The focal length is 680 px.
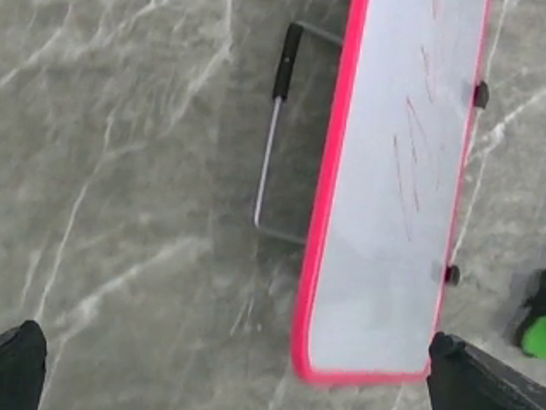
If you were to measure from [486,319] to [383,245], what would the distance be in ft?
0.89

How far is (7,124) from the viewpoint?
39.3cm

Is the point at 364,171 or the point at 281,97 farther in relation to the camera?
the point at 281,97

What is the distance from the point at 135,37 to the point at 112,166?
0.275ft

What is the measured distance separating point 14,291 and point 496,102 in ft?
1.40

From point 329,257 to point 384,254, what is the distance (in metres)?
0.08

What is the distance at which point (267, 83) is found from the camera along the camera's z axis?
483 millimetres

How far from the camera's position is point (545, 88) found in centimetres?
63.0

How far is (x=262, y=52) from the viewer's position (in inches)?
18.97

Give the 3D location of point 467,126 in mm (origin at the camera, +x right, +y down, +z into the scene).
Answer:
(153, -61, 541)

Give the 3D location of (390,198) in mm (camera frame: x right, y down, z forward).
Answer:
(61, -3, 353)

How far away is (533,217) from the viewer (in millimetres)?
613

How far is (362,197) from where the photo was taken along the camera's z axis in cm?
30.9

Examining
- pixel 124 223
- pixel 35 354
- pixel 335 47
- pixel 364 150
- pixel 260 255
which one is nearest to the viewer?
pixel 35 354

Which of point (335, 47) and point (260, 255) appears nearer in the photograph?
point (260, 255)

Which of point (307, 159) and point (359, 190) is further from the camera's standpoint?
point (307, 159)

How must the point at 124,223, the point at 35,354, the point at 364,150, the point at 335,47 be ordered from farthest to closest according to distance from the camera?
the point at 335,47, the point at 124,223, the point at 364,150, the point at 35,354

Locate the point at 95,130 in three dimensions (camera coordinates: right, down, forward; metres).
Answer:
(-0.109, -0.046, 0.419)

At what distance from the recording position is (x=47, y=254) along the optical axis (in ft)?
1.31

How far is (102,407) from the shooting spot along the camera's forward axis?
1.339 ft

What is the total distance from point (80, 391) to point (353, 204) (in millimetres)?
217

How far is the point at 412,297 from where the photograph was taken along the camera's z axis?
0.42 meters

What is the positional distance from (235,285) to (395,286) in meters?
0.12
